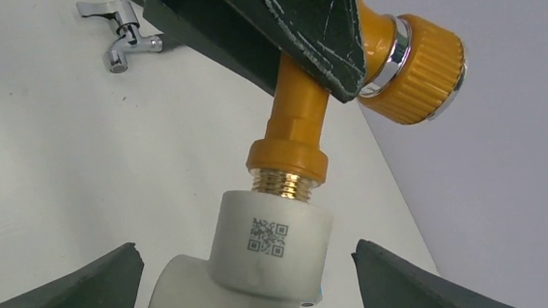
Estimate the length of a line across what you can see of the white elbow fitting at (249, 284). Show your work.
Physical span ≈ 4.8 cm
Opposite edges: (171, 261), (306, 301)
Span in pixels = √((306 - 171)² + (301 - 261)²) = 141 px
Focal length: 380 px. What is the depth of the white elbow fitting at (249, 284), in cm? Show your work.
Depth = focal length · physical span / span in pixels = 380 · 4.8 / 141 = 12.9 cm
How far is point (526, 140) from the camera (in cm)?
51.7
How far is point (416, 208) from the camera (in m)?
0.67
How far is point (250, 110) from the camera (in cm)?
52.6
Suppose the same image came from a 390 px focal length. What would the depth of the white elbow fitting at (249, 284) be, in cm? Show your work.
Depth = focal length · physical span / span in pixels = 390 · 4.8 / 141 = 13.3 cm
